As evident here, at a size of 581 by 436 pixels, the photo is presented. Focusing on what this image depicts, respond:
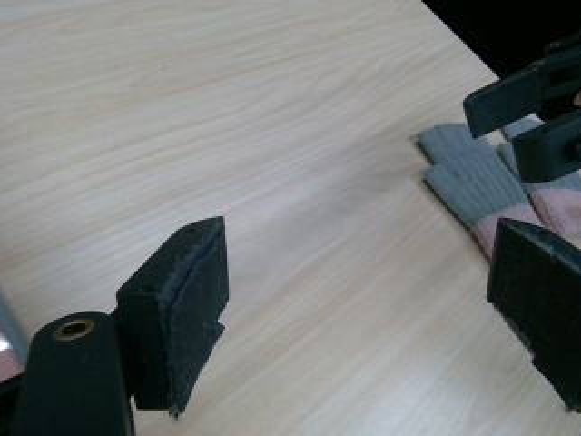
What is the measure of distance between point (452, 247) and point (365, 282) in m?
0.094

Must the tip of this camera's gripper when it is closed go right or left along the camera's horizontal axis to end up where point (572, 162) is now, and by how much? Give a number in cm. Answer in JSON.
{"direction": "right", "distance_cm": 9.4}

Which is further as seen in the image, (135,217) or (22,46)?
(22,46)

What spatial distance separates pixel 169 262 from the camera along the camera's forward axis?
3.08 inches

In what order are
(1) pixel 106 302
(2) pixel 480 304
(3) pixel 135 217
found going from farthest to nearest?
(2) pixel 480 304, (3) pixel 135 217, (1) pixel 106 302

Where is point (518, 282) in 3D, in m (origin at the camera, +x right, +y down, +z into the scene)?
(0.051, 0.015, 0.084)

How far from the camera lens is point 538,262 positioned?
78 millimetres

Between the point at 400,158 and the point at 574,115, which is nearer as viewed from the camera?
the point at 574,115

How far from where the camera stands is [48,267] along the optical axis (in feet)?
0.783

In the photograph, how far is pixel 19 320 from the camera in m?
0.222

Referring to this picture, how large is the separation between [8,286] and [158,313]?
0.209 metres

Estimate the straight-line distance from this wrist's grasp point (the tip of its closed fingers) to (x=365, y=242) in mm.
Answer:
198

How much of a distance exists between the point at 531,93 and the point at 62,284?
0.281 metres

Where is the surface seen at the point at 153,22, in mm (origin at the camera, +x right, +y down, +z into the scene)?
(-120, -173, 357)

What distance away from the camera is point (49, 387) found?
0.055 m

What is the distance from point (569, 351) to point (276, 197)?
9.67 inches

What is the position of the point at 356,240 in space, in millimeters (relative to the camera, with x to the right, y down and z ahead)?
(52, 18, 304)

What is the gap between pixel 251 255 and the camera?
0.275m

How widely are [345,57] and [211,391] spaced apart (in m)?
0.340

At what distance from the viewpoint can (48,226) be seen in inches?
9.86

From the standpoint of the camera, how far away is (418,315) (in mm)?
287

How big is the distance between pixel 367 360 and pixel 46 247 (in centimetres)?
21.2

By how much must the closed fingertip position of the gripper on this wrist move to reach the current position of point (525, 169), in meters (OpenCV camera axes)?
(0.078, -0.027, 0.045)

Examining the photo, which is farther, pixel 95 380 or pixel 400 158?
pixel 400 158

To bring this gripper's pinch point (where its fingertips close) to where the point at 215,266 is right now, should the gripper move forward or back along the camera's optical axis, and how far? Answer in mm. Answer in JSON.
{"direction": "back", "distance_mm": 19}

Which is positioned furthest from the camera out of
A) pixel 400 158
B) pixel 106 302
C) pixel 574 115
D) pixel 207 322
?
pixel 400 158

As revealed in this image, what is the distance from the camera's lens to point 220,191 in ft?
0.963
